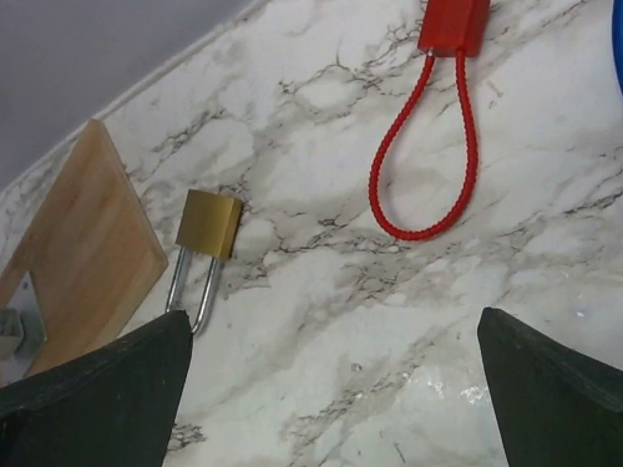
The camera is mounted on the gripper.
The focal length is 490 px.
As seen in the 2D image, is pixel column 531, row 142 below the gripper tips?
No

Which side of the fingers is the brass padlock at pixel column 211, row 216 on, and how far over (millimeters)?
99 mm to the left

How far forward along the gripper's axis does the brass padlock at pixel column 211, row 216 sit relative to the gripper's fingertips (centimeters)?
About 17.6 cm

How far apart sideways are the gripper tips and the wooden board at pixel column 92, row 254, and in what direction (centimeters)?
24.0 cm to the left

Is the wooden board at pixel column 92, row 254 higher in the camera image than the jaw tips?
Yes

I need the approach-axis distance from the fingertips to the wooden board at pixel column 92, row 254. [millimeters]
About 218 mm

